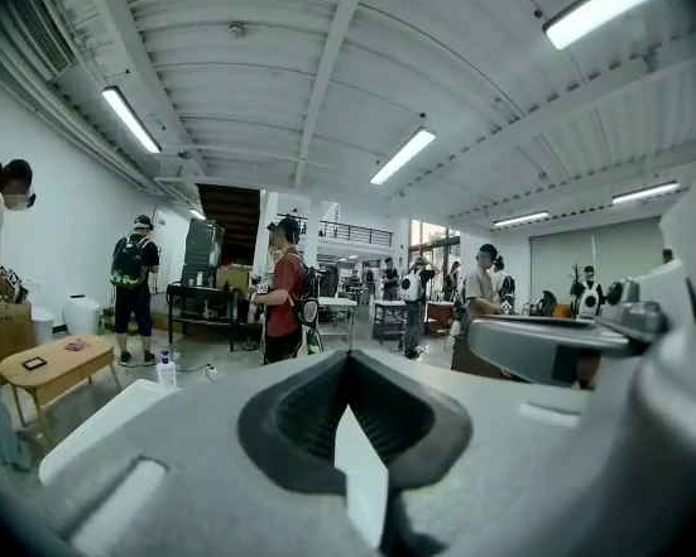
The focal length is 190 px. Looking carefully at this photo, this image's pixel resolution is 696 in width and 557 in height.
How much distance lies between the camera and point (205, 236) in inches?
109.78

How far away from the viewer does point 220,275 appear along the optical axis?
268.8 cm

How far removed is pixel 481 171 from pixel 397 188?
1.488 m

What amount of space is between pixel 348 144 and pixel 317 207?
1329 millimetres

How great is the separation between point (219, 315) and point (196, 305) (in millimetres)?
406

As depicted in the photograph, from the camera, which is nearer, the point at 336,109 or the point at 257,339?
the point at 336,109

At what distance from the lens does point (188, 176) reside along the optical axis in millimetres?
2412

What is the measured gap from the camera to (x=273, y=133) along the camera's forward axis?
1899 mm

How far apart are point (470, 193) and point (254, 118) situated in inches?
144.33

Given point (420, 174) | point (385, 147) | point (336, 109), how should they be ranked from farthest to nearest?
point (420, 174) > point (385, 147) > point (336, 109)

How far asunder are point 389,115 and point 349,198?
1.955 metres

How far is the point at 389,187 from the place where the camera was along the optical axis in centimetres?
324.2

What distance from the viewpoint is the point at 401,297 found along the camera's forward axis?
9.772 feet

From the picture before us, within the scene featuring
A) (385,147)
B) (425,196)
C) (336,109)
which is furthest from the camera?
(425,196)

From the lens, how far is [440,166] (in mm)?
2356

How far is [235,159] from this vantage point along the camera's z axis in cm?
243.0

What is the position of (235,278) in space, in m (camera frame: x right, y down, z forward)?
(-1.768, 0.024, 2.766)

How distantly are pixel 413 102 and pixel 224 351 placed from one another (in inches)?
146.16

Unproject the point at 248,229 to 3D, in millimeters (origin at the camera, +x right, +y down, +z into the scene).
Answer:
(-2290, -1101, 3989)

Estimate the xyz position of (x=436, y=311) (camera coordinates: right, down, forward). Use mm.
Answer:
(1965, 756, 4050)

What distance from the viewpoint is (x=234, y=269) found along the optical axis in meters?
2.808

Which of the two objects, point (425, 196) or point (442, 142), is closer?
point (442, 142)

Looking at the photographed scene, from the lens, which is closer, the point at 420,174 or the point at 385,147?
the point at 385,147
